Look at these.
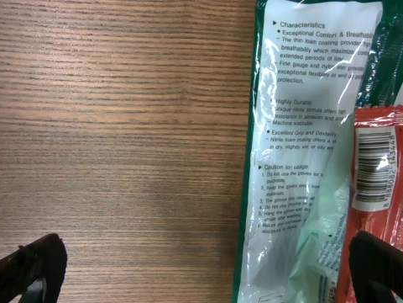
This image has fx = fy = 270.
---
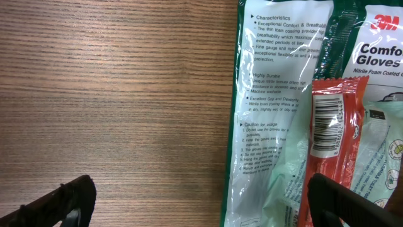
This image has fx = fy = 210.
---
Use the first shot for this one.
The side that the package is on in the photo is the right.
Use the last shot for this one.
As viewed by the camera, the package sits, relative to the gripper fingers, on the right.
